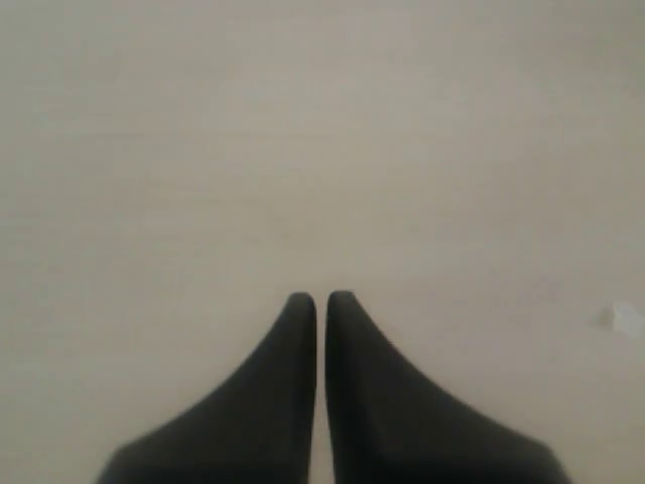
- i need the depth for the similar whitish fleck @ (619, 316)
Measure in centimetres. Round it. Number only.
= 30
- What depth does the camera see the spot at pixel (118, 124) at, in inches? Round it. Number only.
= 14
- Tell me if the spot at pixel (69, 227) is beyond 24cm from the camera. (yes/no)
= Yes
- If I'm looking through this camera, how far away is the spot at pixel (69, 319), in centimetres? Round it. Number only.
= 31
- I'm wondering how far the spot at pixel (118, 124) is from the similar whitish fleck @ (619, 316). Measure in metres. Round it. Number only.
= 0.36
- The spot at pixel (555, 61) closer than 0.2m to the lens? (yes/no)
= No
